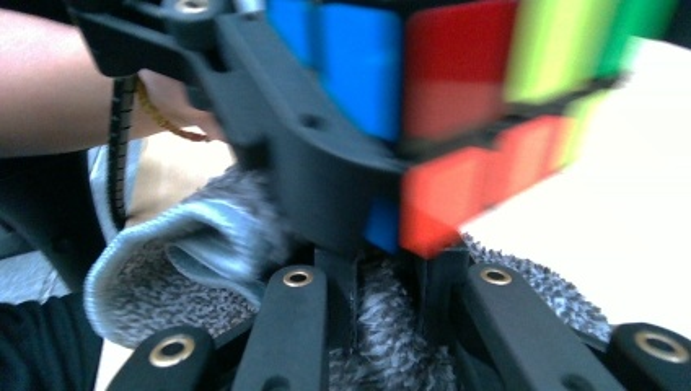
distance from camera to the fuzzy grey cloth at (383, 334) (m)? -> About 0.097 meters.
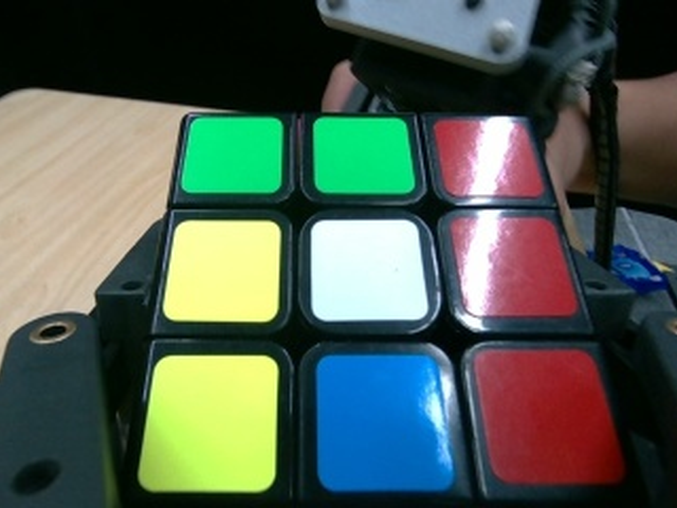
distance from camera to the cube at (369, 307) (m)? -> About 0.073 meters.
